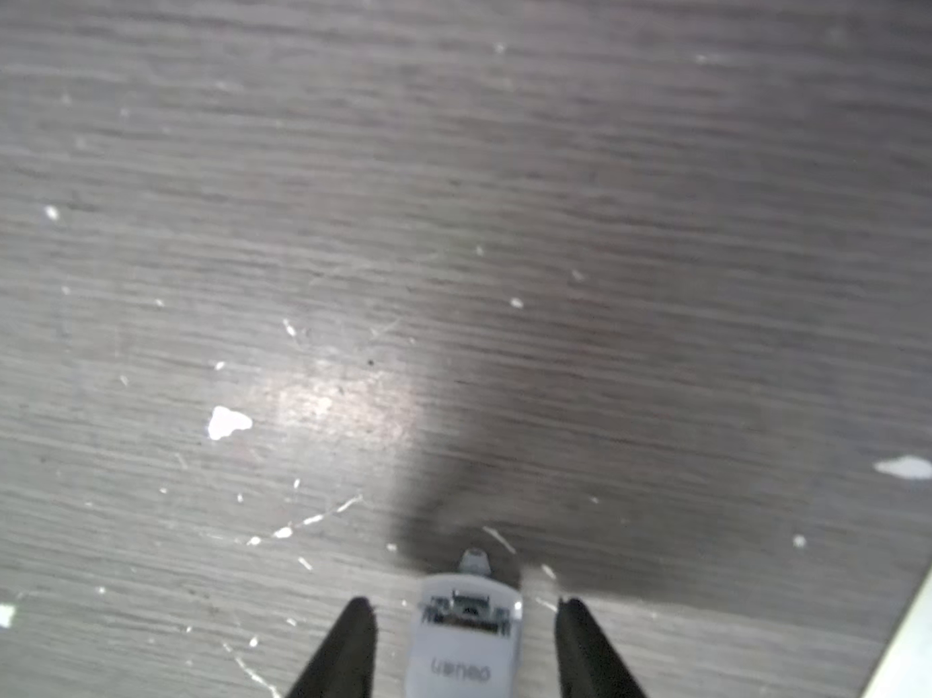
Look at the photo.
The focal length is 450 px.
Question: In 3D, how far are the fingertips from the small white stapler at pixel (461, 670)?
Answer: 1.2 cm

